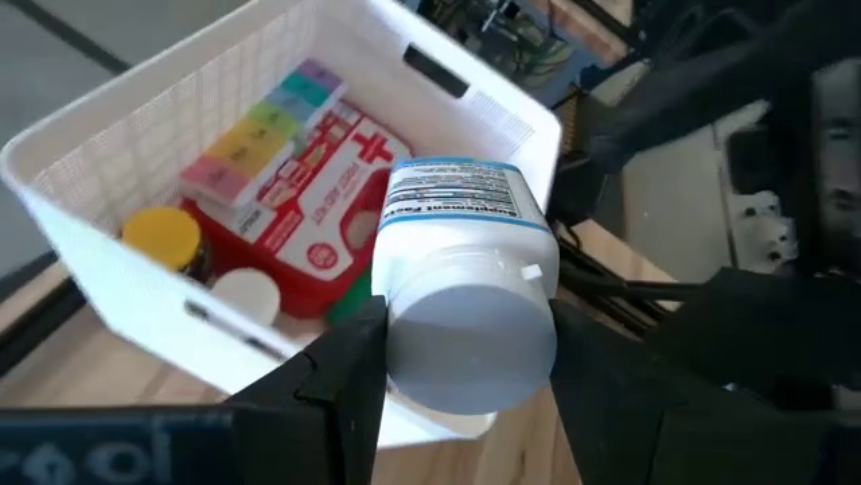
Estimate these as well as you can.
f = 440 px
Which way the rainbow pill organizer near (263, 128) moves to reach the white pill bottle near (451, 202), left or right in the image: right.
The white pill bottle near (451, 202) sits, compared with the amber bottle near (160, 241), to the right in the photo.
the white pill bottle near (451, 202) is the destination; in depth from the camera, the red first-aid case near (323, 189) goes closer
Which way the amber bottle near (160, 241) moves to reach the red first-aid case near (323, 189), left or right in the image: right.
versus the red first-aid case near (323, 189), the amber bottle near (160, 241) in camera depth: closer
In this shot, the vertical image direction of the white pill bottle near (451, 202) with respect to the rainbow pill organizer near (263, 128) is down.
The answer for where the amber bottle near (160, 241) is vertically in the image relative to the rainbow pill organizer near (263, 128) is down.
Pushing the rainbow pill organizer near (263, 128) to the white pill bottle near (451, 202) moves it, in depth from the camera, closer
